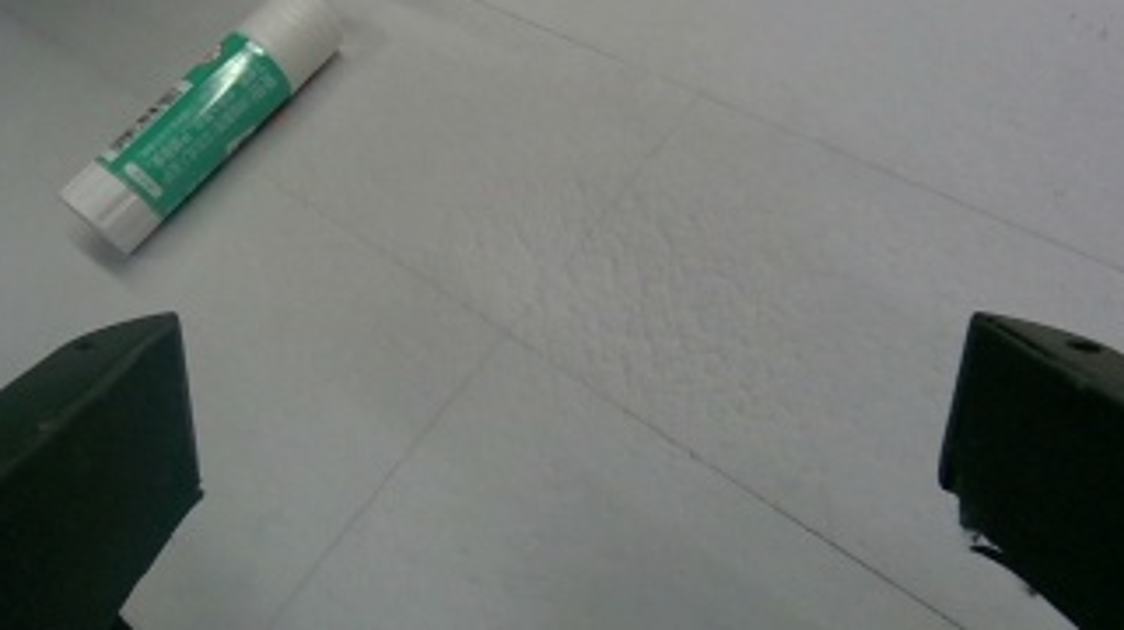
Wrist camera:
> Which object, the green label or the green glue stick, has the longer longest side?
The green glue stick
